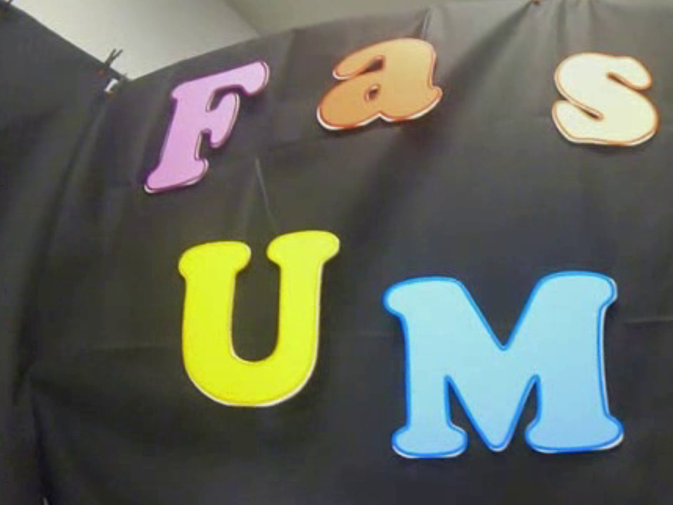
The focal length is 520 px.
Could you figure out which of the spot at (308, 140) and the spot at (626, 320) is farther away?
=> The spot at (308, 140)
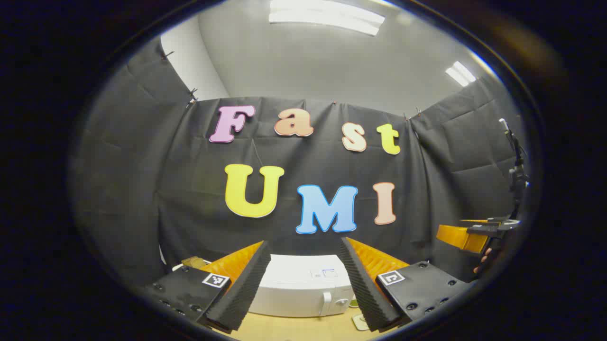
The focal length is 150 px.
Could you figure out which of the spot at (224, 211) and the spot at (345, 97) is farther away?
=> The spot at (345, 97)
